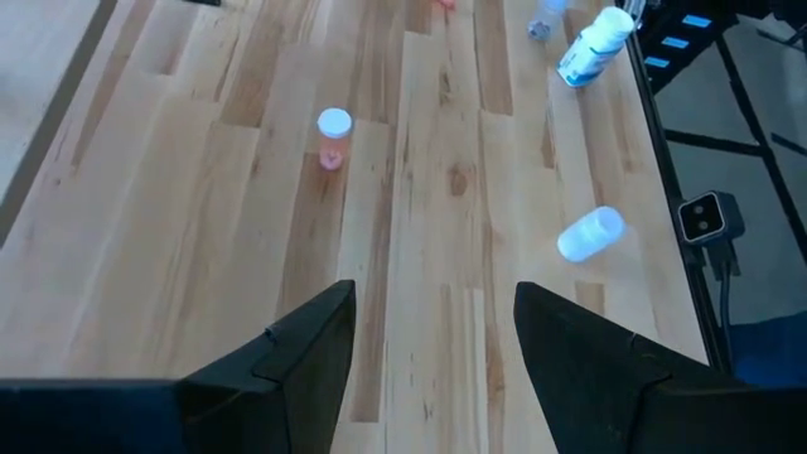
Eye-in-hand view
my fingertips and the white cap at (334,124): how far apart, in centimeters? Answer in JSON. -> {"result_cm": 25.8}
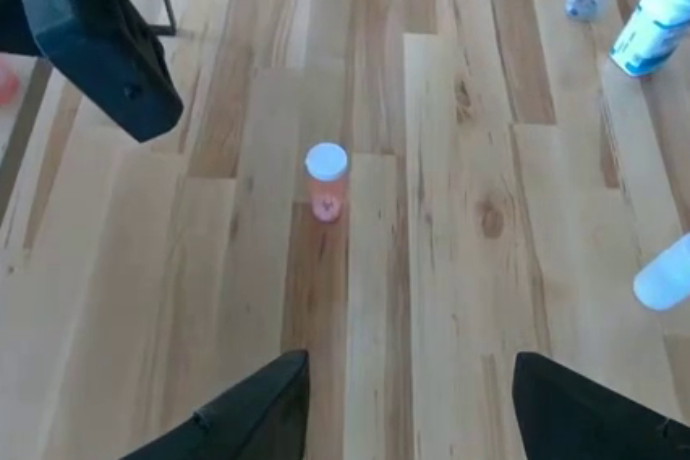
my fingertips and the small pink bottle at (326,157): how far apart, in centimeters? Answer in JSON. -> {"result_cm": 25.7}
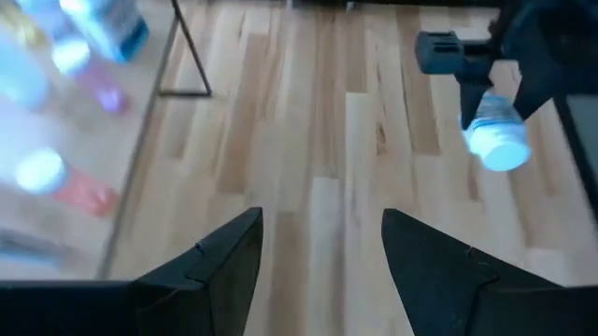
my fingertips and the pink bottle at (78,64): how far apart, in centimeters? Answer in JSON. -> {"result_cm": 22.7}
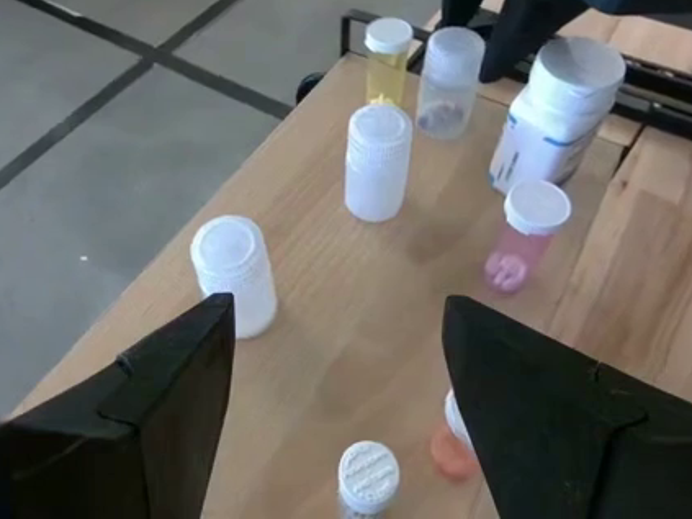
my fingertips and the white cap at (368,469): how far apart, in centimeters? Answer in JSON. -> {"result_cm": 7.3}
